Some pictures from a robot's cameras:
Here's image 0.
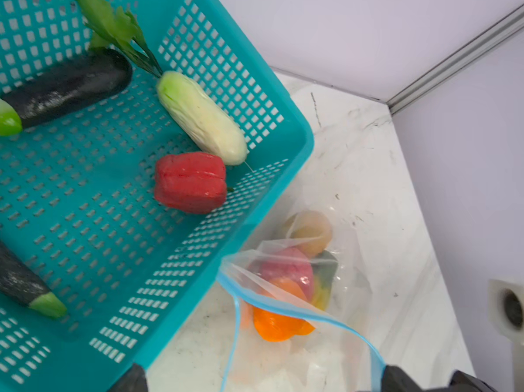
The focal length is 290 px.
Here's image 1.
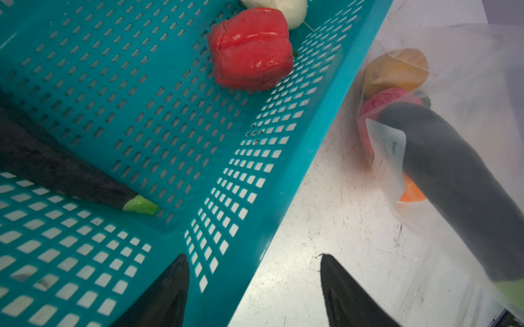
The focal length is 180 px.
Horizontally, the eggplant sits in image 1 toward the left.
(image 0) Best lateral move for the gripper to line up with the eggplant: left.
